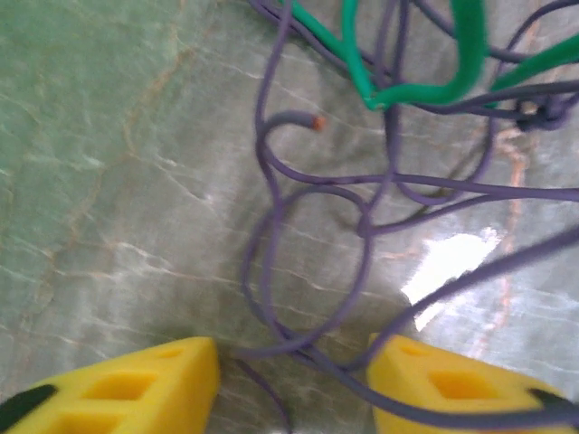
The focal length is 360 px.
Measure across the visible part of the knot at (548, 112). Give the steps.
Real span: about 1.3 cm
Endpoints: (521, 114), (568, 112)
Span in pixels = sqrt((568 - 521)^2 + (114 - 112)^2) = 47 px
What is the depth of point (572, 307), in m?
0.096
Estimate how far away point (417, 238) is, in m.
0.094
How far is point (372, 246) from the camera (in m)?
0.093
